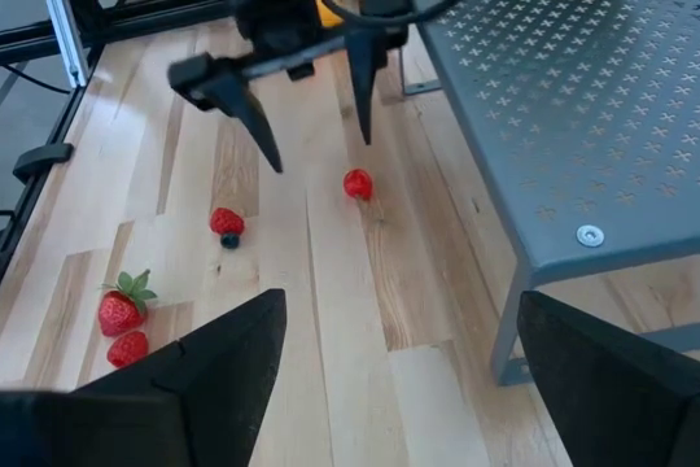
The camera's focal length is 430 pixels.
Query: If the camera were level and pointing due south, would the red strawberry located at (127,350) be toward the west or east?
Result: east
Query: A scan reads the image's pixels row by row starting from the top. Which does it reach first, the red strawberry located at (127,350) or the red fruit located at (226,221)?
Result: the red fruit
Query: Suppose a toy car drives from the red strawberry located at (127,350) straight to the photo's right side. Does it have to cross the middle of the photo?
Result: yes
